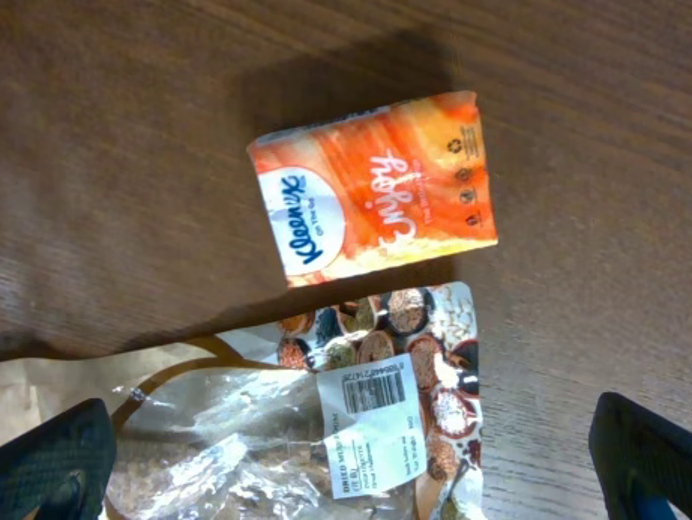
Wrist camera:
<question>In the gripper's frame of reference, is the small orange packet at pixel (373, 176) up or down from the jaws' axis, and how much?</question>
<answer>up 1.0 in</answer>
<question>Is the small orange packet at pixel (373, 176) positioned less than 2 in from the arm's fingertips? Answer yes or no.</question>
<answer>no</answer>
